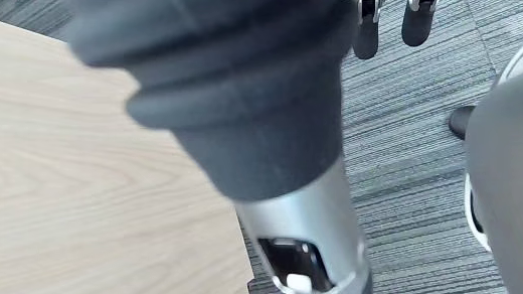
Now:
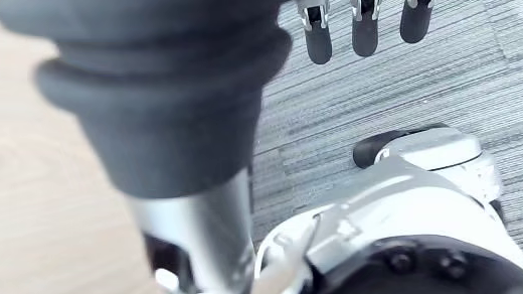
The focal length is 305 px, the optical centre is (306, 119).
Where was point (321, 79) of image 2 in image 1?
hidden
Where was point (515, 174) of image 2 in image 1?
hidden
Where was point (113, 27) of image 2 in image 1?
on the gripper
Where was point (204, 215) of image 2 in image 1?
on the gripper
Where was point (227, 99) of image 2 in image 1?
on the gripper
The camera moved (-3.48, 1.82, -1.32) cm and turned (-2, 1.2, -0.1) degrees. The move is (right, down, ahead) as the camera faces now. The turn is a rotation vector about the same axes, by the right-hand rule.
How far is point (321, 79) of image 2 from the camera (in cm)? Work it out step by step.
Match in image 1: hidden, so can't triangulate
Depth by eye: about 64.1 cm
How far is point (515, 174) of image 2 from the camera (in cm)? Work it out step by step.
Match in image 1: hidden, so can't triangulate
Depth by eye: about 52.7 cm
